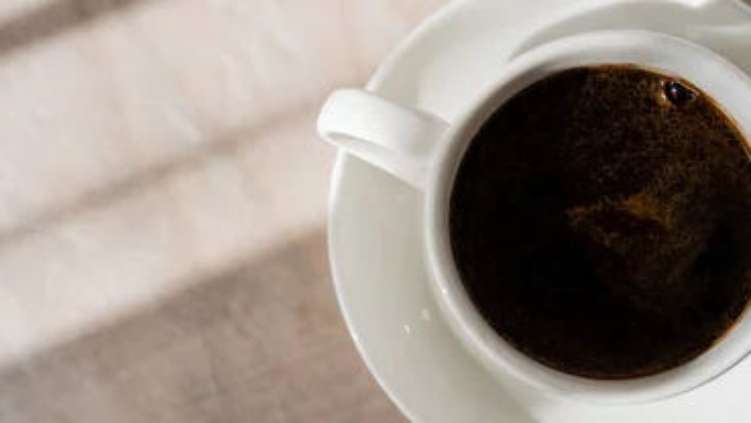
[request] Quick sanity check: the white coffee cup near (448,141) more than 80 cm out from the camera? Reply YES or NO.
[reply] NO
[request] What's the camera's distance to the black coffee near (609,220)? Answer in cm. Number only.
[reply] 49.1
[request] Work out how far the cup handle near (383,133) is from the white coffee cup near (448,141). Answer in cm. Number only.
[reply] 1.9
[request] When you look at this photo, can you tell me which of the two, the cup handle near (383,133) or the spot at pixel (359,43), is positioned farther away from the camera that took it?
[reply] spot at pixel (359,43)
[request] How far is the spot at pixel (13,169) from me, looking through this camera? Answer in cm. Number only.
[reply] 56.3
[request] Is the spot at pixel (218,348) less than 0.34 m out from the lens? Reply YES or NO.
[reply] NO
